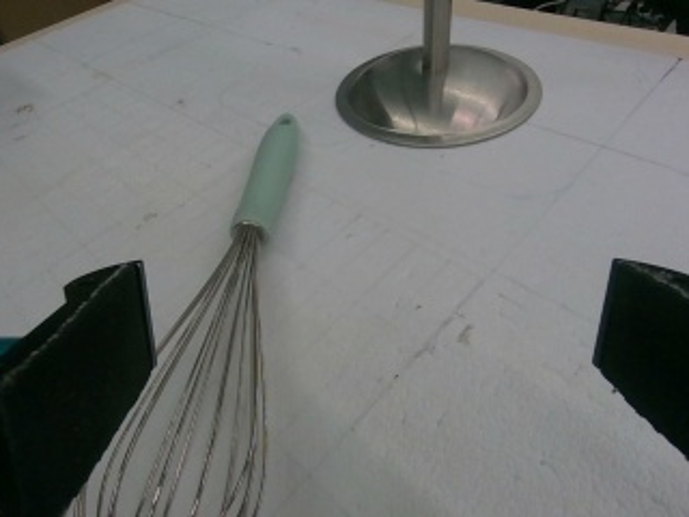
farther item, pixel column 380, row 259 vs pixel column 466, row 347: pixel column 380, row 259
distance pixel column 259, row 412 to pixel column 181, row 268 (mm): 99
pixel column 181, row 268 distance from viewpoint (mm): 246
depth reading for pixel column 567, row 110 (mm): 308
